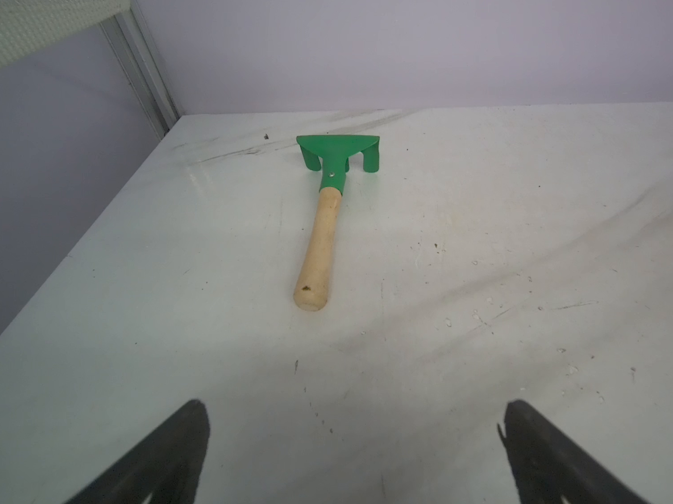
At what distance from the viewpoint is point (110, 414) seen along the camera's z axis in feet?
0.576

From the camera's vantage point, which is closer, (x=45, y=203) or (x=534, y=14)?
(x=45, y=203)

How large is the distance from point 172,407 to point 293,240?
12.6 centimetres

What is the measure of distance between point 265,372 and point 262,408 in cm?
1.8

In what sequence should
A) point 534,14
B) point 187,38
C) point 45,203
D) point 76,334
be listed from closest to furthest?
point 76,334
point 45,203
point 534,14
point 187,38

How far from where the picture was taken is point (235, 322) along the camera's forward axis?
7.97 inches

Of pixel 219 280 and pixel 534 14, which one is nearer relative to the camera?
pixel 219 280

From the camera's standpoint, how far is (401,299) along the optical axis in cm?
20.0

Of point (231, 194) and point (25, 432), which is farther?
point (231, 194)

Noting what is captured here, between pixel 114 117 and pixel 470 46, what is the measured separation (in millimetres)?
421

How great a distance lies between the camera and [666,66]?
13.09 inches

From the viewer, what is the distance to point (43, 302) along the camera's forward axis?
0.758ft

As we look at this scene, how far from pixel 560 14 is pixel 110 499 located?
49.0cm

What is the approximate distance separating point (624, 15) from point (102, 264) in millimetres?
568

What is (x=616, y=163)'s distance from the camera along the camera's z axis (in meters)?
0.267

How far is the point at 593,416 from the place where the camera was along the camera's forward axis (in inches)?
5.68

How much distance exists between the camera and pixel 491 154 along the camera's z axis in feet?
0.960

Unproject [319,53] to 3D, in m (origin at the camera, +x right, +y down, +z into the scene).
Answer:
(-0.020, -0.232, 0.374)

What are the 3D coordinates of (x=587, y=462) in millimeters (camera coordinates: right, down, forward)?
(57, 45, 65)

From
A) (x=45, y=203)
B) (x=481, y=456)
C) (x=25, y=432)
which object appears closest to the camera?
(x=481, y=456)

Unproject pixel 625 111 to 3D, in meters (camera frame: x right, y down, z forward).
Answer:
(0.337, -0.154, 0.323)

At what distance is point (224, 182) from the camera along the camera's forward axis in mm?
303

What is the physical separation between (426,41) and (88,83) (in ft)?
1.222
